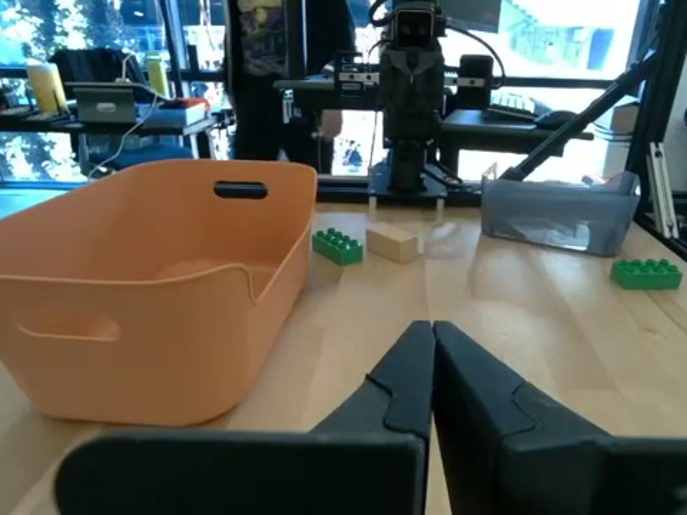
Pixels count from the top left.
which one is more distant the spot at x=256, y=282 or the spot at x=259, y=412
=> spot at x=256, y=282
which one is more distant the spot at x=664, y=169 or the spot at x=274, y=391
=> spot at x=664, y=169
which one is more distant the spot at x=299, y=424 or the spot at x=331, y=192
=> spot at x=331, y=192
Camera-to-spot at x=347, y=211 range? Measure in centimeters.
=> 74.0
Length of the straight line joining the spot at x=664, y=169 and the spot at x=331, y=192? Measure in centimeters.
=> 52.7
